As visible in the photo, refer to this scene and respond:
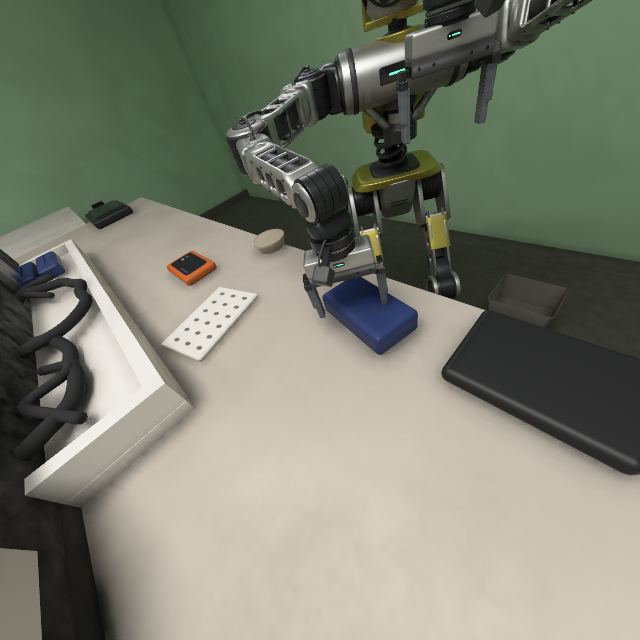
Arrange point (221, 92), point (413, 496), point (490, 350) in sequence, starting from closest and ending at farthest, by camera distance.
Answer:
point (413, 496), point (490, 350), point (221, 92)

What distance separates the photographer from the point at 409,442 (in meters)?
0.37

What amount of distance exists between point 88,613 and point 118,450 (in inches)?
7.28

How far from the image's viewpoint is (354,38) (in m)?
1.64

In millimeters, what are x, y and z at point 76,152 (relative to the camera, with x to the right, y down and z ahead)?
(-2269, -1561, 2480)

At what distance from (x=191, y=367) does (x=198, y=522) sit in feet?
0.97

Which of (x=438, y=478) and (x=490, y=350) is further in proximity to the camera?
(x=490, y=350)

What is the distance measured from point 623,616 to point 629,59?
5.852 ft

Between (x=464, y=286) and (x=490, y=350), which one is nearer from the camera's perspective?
(x=490, y=350)

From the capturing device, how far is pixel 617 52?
105.0 cm

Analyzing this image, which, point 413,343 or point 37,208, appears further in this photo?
point 37,208

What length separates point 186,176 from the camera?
124.64 inches

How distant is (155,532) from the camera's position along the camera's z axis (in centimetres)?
37.2

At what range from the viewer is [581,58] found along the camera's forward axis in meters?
1.12

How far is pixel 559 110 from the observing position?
1251 millimetres

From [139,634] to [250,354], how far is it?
39.0 centimetres

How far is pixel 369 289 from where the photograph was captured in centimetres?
53.6

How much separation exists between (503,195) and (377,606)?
201.8 cm

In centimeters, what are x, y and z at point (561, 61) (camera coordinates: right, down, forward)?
(104.9, -112.3, 115.7)

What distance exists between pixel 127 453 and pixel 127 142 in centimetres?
343.9

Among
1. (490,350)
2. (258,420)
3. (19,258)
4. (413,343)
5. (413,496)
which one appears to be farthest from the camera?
(19,258)

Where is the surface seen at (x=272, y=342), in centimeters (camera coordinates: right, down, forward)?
(-10.2, 4.8, 57.1)

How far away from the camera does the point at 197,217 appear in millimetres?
1262
